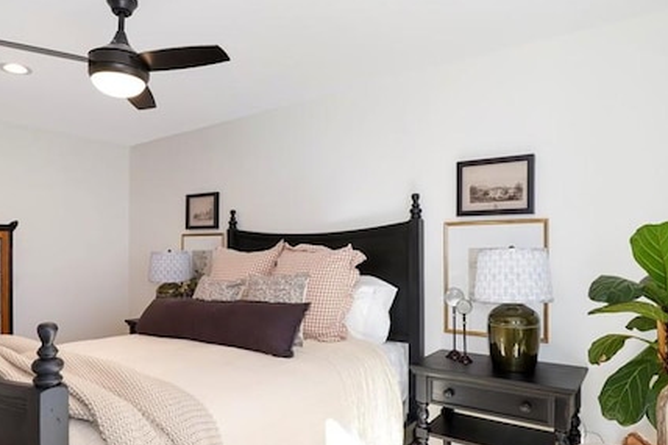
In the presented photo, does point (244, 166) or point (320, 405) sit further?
point (244, 166)

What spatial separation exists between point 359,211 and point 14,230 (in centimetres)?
277

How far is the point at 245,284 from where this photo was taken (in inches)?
115

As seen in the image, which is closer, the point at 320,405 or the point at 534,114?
the point at 320,405

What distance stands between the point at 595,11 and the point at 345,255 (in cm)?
167

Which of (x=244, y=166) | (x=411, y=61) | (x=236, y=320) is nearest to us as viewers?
(x=236, y=320)

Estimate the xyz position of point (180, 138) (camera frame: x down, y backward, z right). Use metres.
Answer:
(-0.75, -4.29, -1.39)

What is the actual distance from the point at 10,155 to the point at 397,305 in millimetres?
3295

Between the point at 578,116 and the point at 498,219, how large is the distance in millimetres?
627

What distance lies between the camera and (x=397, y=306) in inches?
118

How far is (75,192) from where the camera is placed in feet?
13.9

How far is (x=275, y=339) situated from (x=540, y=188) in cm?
160

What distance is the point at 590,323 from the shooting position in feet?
8.37

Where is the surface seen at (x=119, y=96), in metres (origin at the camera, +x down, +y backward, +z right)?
(-0.56, -2.08, -0.95)

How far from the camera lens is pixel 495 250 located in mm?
2339

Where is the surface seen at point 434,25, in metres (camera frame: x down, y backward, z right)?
(-0.95, -2.50, 0.47)

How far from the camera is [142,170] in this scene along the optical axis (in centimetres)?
458

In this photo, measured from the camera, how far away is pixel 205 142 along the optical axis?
4.11 m

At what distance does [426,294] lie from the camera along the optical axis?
299cm

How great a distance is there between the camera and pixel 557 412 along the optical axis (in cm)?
219

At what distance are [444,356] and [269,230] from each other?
1605 mm

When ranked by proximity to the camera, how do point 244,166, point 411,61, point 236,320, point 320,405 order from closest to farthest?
1. point 320,405
2. point 236,320
3. point 411,61
4. point 244,166

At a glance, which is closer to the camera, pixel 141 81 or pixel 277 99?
pixel 141 81
